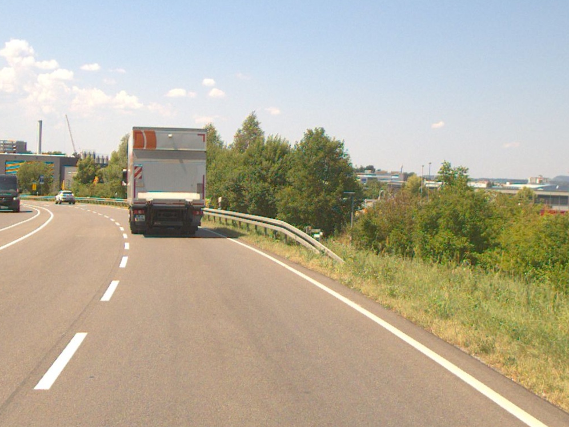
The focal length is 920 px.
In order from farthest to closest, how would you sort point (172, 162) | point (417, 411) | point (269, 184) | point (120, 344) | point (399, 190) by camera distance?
point (269, 184) → point (399, 190) → point (172, 162) → point (120, 344) → point (417, 411)

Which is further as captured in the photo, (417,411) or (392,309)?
(392,309)

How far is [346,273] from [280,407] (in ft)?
34.4

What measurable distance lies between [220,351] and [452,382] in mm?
2380

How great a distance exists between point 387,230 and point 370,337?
1699 inches

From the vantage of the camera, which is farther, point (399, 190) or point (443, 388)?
point (399, 190)

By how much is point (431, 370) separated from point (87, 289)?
25.7 feet

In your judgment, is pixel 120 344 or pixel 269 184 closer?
pixel 120 344

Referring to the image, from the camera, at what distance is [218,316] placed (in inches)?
471

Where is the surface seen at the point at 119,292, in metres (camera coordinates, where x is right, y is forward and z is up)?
(-2.62, 14.51, -1.19)

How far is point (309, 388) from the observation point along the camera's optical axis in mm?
7511

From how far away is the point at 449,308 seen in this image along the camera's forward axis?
1162 cm

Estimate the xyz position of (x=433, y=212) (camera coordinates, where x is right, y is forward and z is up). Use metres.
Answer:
(7.24, 45.33, 0.07)

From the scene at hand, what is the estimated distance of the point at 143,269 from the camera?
18842 millimetres

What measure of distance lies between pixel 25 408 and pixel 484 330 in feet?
19.5

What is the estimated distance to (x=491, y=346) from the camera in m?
9.43

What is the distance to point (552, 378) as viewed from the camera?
8.04 meters

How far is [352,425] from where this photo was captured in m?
6.38

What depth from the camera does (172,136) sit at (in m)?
30.7

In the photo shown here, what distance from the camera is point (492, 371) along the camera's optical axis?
8499 millimetres

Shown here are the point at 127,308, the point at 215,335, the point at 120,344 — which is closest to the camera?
the point at 120,344

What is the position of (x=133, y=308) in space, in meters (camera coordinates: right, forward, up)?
(-2.07, 12.59, -1.25)

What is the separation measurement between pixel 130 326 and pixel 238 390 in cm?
364
